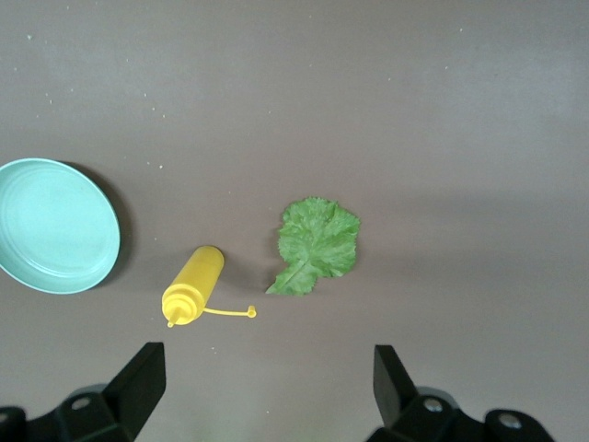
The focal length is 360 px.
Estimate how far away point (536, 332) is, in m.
0.555
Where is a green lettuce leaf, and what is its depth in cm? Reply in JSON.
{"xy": [317, 232], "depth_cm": 50.4}
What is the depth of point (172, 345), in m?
0.576
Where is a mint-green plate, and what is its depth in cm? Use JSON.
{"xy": [60, 234], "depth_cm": 52.1}
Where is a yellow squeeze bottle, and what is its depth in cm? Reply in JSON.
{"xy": [187, 295], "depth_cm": 38.8}
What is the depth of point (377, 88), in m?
0.462
